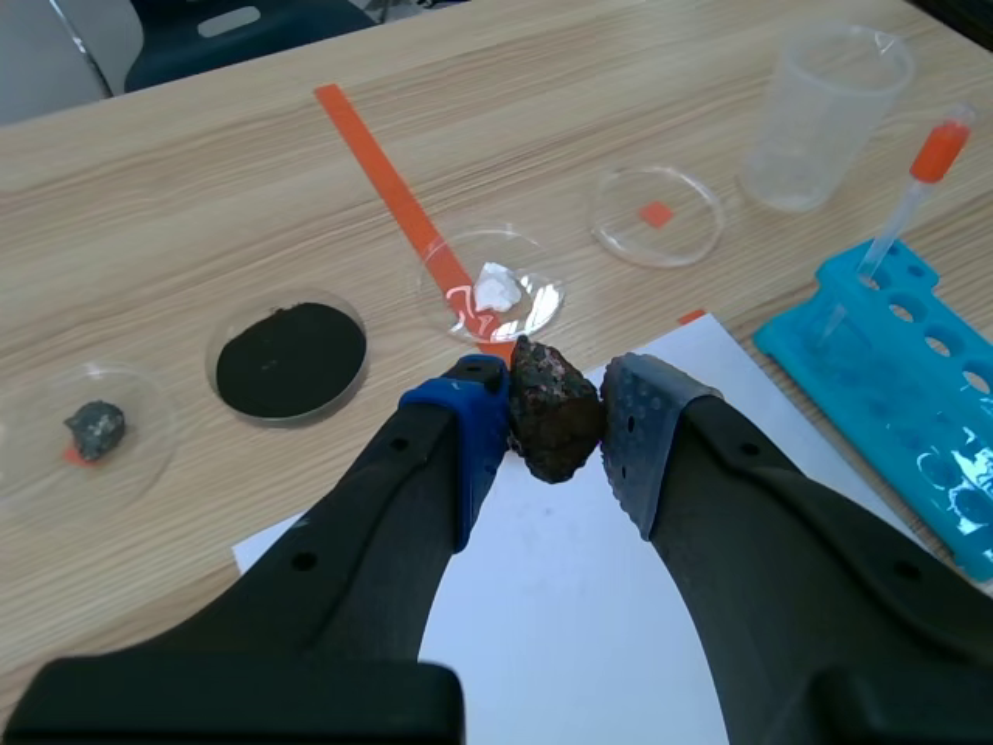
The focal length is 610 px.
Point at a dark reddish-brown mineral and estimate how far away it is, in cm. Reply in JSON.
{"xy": [556, 410], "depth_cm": 13.6}
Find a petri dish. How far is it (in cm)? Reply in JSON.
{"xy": [653, 216], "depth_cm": 41.6}
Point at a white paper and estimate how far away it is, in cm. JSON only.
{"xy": [560, 621], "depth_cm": 27.8}
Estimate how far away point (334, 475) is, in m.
0.313
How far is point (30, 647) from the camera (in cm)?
26.6
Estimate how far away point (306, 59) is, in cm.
49.8
